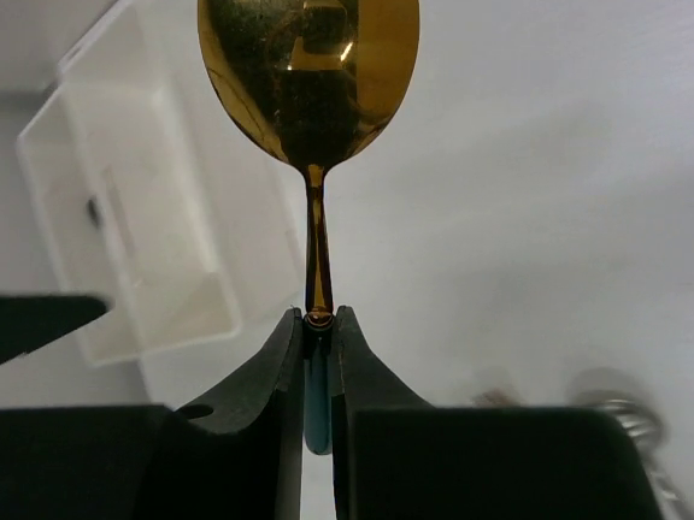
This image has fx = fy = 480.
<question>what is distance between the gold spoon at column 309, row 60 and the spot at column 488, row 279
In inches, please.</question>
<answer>Roughly 9.8 in.</answer>
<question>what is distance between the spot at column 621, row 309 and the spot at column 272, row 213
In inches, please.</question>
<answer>Roughly 11.0 in.</answer>
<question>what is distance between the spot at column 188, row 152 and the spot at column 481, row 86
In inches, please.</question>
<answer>Roughly 11.8 in.</answer>
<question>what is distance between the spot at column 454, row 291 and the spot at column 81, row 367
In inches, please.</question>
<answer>Roughly 25.0 in.</answer>
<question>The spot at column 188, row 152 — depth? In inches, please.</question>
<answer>Depth: 18.7 in.</answer>
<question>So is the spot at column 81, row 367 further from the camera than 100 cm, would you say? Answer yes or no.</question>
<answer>No.</answer>
